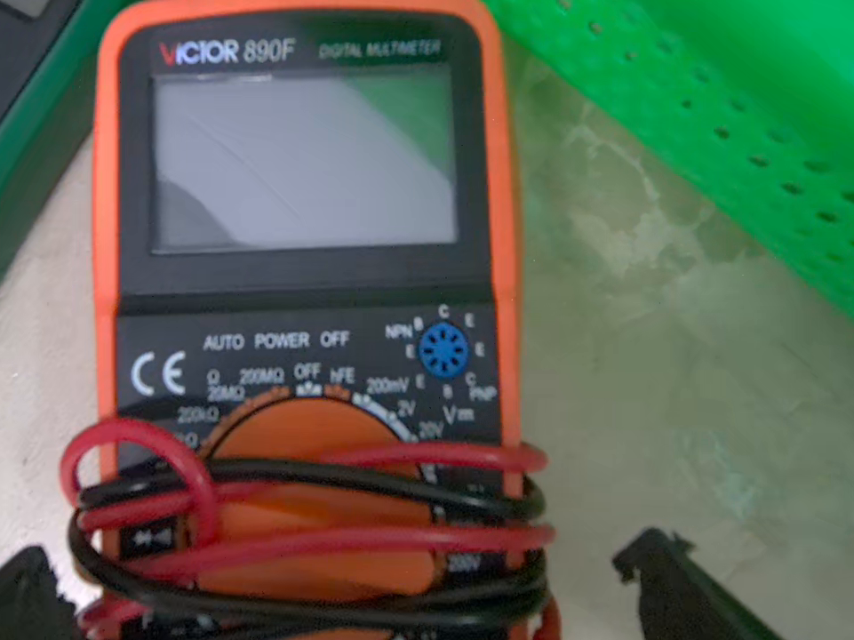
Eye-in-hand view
Tell me the horizontal and vertical moves to align the end effector with the orange multimeter at (306, 362). Report lengths in metres.
Answer:
left 0.008m, up 0.023m
Tell me the along-axis distance from the gripper's tips to the orange multimeter at (306, 362). Report lengths in metres.
Answer:
0.024m
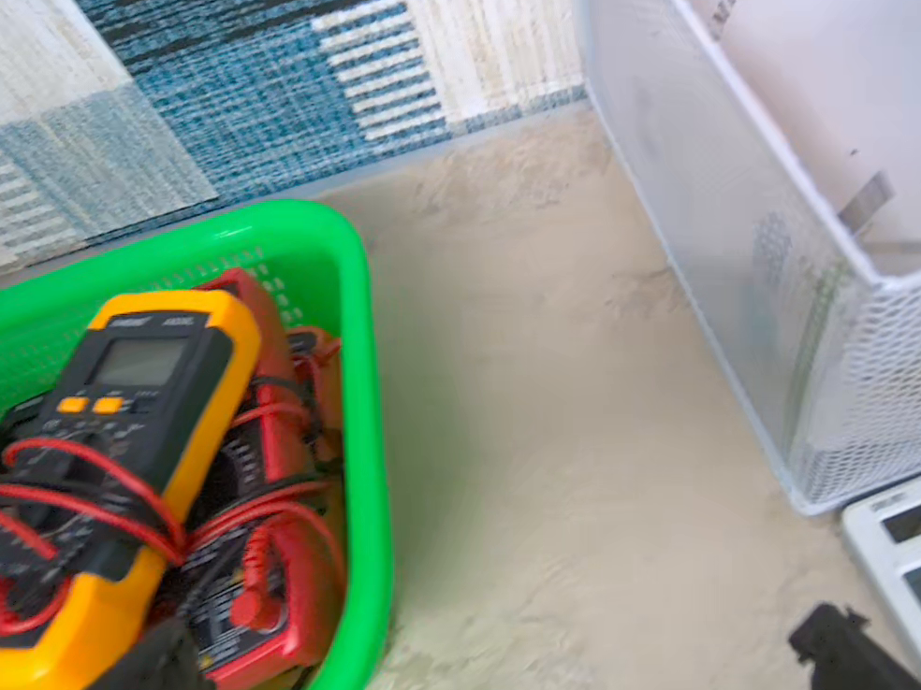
Tell me the along-axis distance from the gripper's tips to the basket at (370, 426). Report lengths in metres.
Answer:
0.155m
